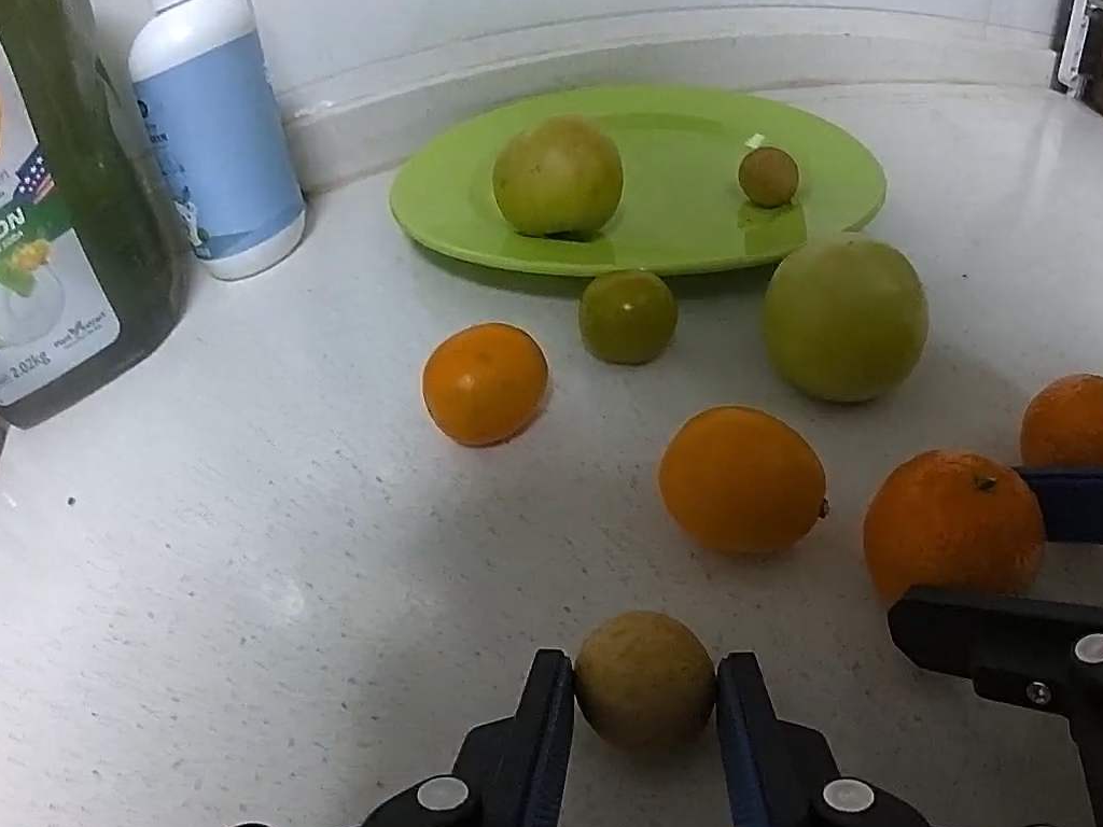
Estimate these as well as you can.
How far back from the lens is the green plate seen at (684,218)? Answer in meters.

0.251 meters.

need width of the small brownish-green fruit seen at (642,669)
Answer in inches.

1.0 inches.

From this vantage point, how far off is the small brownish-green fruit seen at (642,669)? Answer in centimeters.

11.3 centimeters.

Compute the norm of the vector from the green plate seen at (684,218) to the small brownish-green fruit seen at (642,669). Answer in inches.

7.9 inches.

